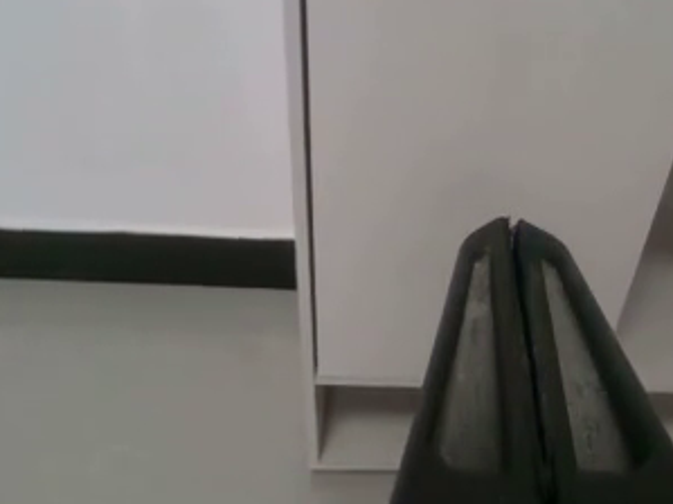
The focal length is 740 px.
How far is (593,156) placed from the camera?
0.486m

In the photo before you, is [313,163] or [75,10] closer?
[313,163]

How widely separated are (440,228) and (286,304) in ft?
1.349

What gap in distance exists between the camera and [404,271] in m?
0.553

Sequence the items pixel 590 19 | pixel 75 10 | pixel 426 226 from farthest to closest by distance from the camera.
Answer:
pixel 75 10, pixel 426 226, pixel 590 19

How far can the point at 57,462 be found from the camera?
765 mm

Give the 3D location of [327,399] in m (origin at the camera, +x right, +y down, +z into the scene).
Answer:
(-0.008, 0.154, 0.776)

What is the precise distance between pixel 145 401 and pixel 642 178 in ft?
1.848

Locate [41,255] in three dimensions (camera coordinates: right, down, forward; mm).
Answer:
(-338, 5, 920)

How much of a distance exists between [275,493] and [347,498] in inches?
2.77

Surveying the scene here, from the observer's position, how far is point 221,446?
77.3 centimetres

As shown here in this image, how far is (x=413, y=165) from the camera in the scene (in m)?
0.492

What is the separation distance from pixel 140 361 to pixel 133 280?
4.89 inches

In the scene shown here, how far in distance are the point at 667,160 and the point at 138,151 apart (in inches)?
22.02

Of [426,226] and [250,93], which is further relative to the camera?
[250,93]

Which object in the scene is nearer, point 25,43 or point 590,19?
point 590,19

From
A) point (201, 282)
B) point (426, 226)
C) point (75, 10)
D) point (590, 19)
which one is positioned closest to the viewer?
point (590, 19)

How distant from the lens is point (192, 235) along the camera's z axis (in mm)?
897

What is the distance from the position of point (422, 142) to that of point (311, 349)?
0.211 m

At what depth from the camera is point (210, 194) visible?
864 mm

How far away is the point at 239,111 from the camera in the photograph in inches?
31.30

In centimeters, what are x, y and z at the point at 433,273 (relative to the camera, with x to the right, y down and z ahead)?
(7.3, 1.6, 55.3)

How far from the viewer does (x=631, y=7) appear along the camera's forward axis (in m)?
0.420
